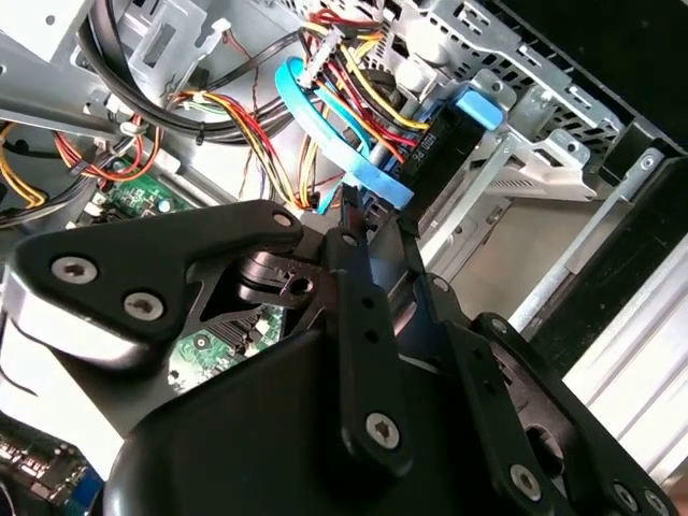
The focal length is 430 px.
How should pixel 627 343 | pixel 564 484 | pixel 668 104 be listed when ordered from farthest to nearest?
pixel 627 343, pixel 668 104, pixel 564 484

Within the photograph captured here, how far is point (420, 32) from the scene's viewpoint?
182 mm

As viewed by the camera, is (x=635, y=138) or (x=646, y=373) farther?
(x=646, y=373)

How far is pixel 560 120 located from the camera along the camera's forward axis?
0.524 feet

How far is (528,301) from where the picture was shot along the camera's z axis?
0.159m

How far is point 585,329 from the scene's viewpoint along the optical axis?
0.153m

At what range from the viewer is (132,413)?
0.211 ft

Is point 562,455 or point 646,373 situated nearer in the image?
point 562,455

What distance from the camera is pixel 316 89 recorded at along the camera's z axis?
6.08 inches

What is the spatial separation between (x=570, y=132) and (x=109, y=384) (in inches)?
6.64

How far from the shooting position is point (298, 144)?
30.5cm

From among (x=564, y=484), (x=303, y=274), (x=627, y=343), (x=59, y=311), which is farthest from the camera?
(x=627, y=343)

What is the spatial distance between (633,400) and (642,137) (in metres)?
0.287

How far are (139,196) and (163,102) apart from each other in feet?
0.266

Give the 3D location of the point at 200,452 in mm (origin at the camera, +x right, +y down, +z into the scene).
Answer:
(-19, 26, 57)

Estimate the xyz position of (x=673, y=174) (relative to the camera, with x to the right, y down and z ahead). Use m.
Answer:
(0.114, -0.028, 0.145)

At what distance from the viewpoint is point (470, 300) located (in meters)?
0.270

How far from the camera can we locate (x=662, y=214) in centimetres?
14.7

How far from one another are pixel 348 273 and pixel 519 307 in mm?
88

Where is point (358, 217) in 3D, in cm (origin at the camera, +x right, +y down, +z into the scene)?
(0.5, -1.2, 13.9)

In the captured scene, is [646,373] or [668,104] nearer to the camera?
[668,104]

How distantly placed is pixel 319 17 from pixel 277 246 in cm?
10.4

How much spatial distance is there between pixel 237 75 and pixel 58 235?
260 mm
